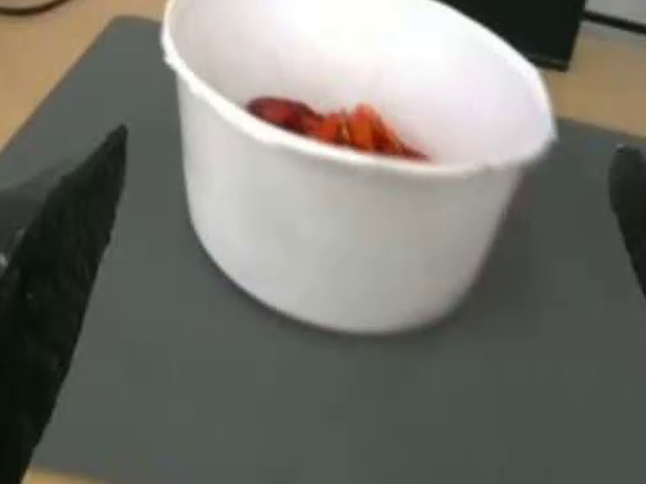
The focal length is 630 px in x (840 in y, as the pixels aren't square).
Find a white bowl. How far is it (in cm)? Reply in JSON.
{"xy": [349, 240], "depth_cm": 31.4}
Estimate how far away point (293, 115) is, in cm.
44.4
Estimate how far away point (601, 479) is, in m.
0.308
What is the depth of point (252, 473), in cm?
27.9
